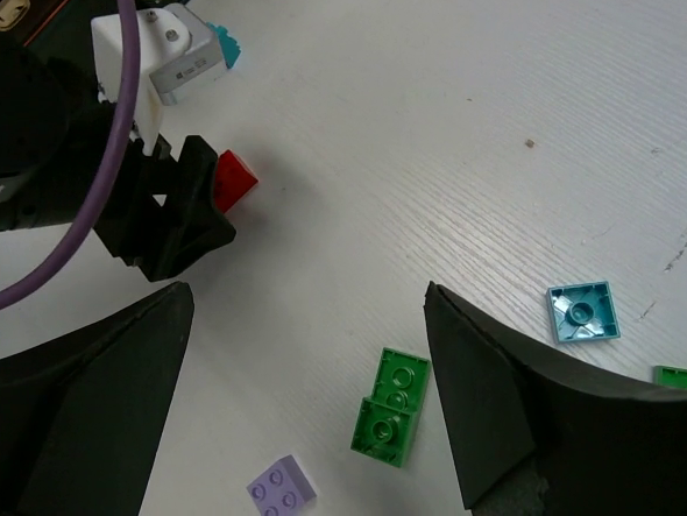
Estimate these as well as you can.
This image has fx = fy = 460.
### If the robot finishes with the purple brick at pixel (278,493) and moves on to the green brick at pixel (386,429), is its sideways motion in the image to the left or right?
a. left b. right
b.

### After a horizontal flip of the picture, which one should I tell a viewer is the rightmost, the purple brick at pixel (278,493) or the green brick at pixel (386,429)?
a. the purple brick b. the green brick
a.

